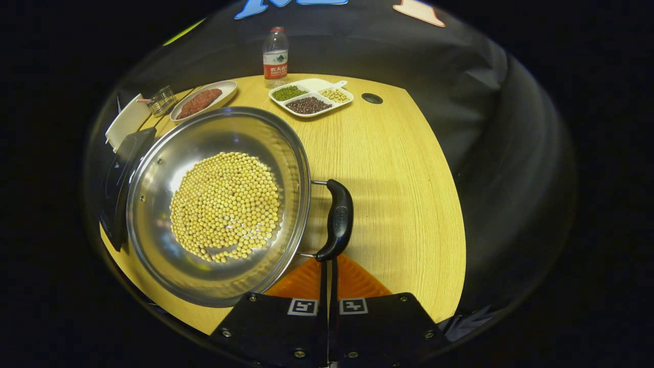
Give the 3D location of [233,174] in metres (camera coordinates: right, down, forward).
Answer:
(-0.129, -0.021, 0.196)

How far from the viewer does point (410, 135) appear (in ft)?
0.927

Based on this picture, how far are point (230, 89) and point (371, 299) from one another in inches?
21.23

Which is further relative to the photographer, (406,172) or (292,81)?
(292,81)

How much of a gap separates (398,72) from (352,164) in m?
0.428

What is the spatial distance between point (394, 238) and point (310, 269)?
122 mm

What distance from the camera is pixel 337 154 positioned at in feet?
0.786

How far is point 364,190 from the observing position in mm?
213

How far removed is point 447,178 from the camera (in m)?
0.242

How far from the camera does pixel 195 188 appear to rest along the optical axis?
0.588 ft

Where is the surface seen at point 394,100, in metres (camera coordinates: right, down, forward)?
(0.175, -0.263, 0.350)

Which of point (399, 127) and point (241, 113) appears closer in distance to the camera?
point (241, 113)

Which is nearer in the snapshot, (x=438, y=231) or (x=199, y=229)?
(x=199, y=229)

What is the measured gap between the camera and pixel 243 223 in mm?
171

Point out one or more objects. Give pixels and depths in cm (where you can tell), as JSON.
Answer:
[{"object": "black induction cooktop", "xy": [120, 174]}, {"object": "steel pot", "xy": [219, 204], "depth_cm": 17.5}, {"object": "water bottle", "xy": [275, 51]}]

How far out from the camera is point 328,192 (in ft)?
0.678

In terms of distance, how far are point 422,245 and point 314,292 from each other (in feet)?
0.559

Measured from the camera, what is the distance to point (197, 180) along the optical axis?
0.185 m
